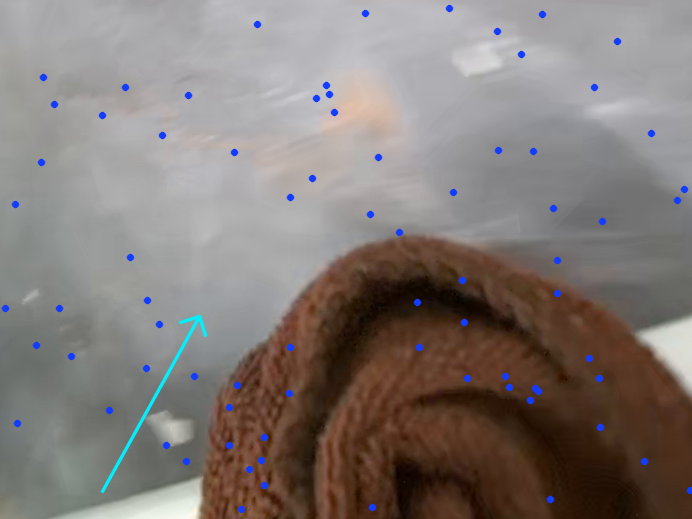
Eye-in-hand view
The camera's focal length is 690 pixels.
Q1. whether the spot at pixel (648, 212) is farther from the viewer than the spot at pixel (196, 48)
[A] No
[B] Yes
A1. [A] No

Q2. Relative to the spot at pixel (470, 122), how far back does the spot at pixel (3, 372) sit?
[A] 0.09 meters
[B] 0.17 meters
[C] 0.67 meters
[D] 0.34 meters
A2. [A] 0.09 meters

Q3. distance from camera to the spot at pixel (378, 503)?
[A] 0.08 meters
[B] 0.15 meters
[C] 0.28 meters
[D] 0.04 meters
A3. [A] 0.08 meters

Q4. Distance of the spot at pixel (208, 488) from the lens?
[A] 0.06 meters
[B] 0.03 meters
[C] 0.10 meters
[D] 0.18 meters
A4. [C] 0.10 meters

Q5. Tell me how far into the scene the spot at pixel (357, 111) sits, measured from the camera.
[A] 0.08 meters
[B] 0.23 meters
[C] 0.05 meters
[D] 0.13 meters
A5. [D] 0.13 meters

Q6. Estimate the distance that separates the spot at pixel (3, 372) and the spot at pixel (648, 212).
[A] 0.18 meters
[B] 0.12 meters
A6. [A] 0.18 meters

